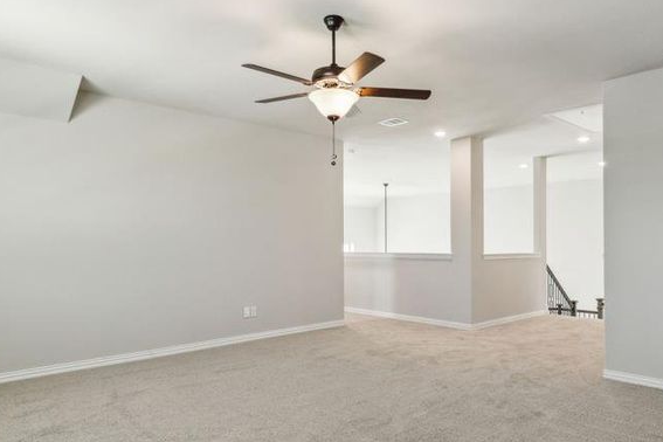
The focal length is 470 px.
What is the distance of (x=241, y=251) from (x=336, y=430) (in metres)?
3.03

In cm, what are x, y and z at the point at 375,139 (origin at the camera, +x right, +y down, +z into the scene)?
(62, -111, 645)

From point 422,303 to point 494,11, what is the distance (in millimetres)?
4587

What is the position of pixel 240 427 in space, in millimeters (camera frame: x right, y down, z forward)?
(-562, 1283, 2891)

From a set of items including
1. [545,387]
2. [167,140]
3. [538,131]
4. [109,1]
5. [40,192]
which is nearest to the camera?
[109,1]

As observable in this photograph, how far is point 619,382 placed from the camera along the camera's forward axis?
376 cm

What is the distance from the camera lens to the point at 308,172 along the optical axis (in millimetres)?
6173

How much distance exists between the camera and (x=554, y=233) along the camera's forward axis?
10699mm

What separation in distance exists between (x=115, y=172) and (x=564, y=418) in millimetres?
4384

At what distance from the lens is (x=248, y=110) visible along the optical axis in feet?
16.7

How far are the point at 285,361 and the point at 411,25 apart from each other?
3148mm

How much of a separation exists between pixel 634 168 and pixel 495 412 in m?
2.39

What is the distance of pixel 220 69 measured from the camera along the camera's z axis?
12.9 feet

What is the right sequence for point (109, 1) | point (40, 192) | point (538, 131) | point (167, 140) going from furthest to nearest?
point (538, 131) > point (167, 140) > point (40, 192) > point (109, 1)

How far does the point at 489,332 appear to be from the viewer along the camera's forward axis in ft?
19.3

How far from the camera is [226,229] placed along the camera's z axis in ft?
17.7

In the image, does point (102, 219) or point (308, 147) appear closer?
point (102, 219)

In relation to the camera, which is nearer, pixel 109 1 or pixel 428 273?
pixel 109 1

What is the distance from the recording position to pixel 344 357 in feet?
15.3

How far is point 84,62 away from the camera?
3807 millimetres

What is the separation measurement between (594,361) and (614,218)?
4.79ft

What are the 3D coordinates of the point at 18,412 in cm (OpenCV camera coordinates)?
(-213, 131, 323)

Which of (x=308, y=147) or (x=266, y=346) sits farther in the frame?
(x=308, y=147)
